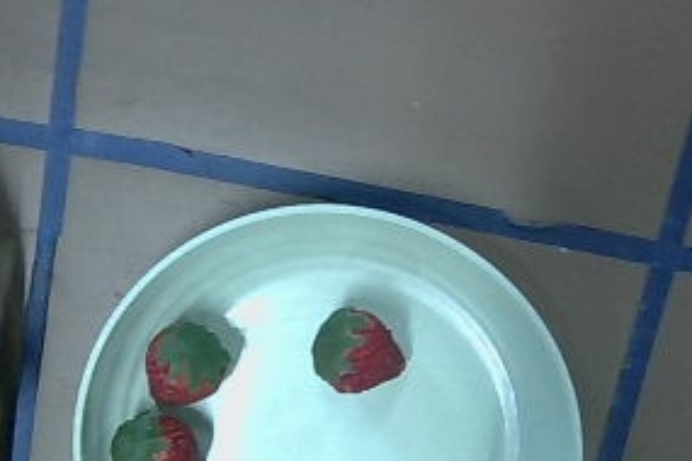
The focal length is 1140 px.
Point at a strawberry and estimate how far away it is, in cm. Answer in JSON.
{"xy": [358, 355], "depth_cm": 42.1}
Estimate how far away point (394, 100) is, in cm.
42.7
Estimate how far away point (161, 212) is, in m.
0.445
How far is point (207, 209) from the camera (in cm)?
44.3
